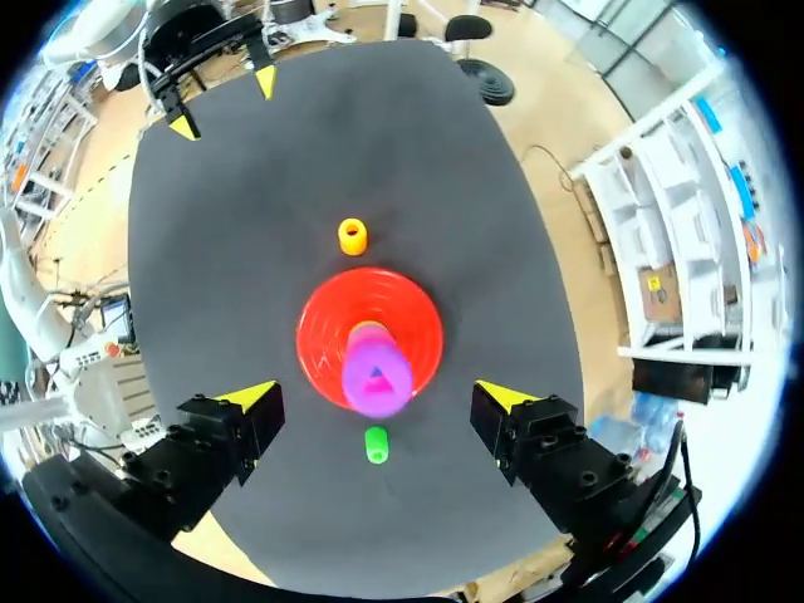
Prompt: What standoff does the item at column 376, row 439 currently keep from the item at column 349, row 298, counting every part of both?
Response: Roughly 4 centimetres

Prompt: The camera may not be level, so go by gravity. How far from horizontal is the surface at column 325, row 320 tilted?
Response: Roughly 3 deg

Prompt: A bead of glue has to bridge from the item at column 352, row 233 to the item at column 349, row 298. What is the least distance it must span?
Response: Roughly 2 centimetres

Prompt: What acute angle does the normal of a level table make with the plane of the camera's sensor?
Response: Roughly 83 deg

